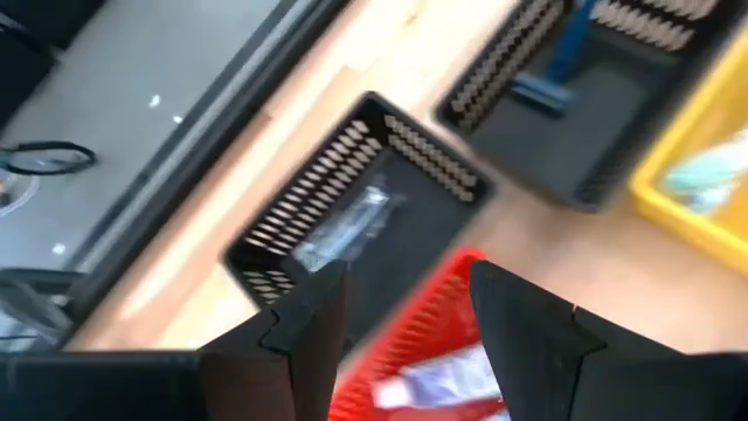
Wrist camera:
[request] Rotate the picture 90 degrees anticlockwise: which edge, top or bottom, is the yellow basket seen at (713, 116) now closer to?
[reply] Top.
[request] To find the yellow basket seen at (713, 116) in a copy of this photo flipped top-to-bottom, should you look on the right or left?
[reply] Right.
